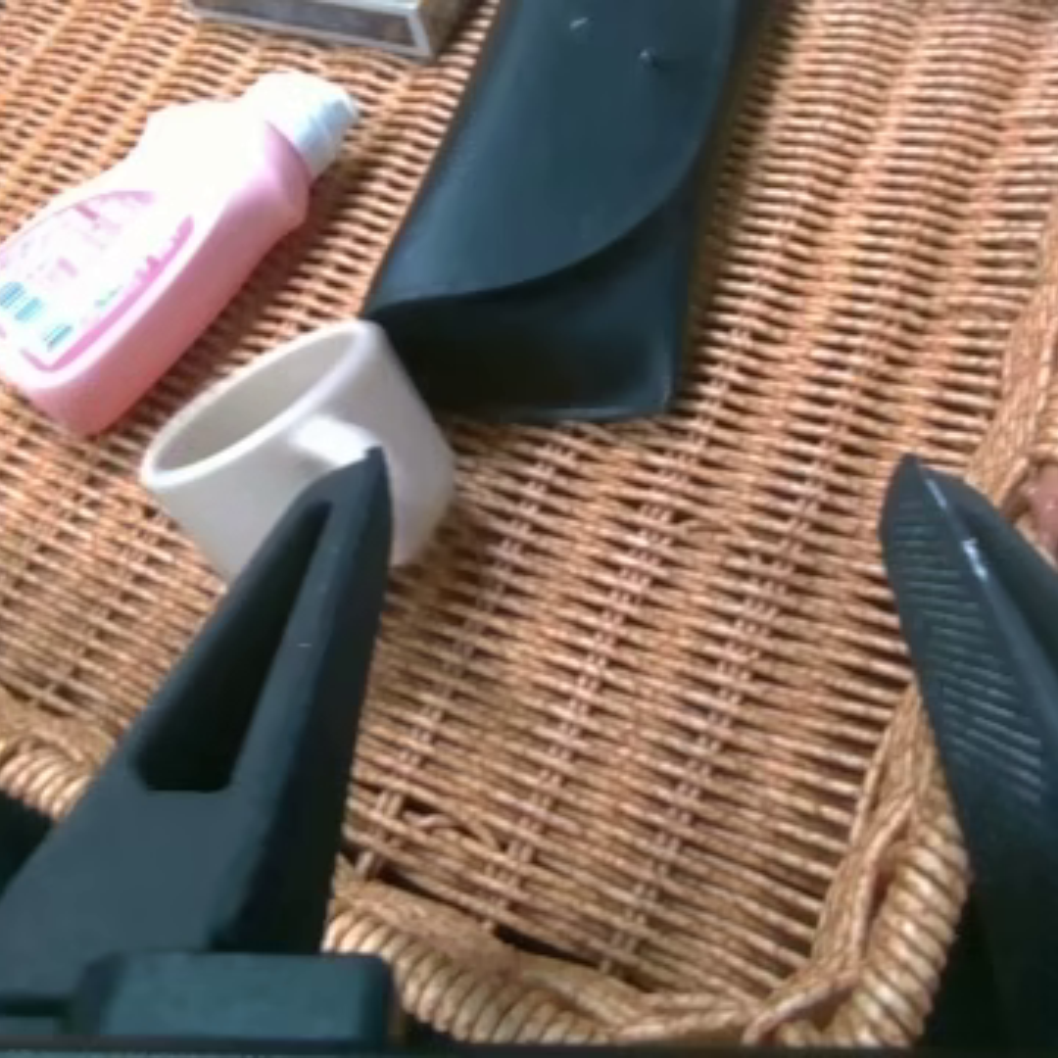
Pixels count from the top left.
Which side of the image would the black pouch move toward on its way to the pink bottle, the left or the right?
left
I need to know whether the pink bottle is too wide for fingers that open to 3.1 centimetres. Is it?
yes
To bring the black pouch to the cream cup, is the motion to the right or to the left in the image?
left
